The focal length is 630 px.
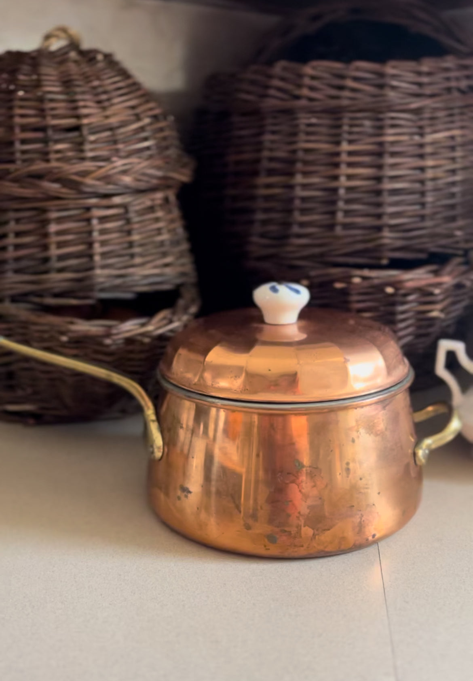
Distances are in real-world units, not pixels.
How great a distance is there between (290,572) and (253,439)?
0.10 metres

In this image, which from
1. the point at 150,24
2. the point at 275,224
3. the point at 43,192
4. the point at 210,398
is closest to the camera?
the point at 210,398

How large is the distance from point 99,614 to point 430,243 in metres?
0.49

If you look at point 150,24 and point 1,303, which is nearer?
point 1,303

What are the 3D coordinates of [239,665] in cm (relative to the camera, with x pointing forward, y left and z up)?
(37, 0, -19)

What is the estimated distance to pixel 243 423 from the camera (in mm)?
443

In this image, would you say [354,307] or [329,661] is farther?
[354,307]

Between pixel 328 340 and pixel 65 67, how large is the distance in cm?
37

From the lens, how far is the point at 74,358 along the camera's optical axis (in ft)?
1.82

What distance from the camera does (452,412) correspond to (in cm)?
54

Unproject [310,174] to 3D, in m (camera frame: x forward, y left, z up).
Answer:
(0.66, -0.08, 0.17)

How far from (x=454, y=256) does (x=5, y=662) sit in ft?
1.92

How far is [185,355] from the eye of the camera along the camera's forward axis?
0.48m

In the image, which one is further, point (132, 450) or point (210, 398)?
point (132, 450)

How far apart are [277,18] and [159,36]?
0.20 m

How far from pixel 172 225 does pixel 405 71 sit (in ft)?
0.91

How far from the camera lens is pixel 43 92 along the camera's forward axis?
57 centimetres

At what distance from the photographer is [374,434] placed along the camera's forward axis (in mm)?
459

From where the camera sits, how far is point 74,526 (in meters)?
0.52

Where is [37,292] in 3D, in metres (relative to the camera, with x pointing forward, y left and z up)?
(0.60, 0.19, 0.05)

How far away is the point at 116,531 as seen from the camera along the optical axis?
509 millimetres

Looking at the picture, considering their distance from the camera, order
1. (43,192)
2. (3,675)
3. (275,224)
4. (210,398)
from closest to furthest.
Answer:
(3,675) < (210,398) < (43,192) < (275,224)

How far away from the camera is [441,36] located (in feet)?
2.29
